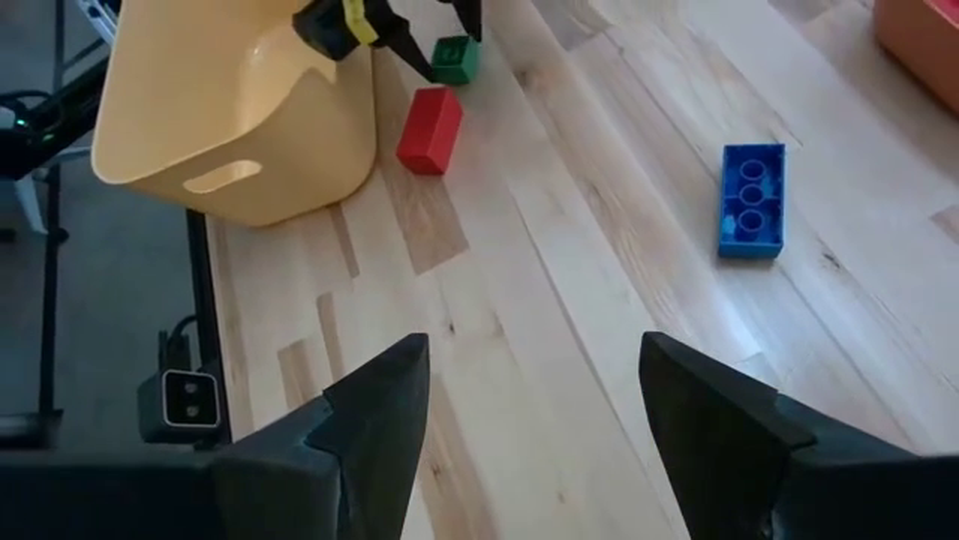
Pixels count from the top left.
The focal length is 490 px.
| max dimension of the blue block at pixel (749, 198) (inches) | 3 |
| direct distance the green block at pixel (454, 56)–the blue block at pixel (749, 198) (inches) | 10 |
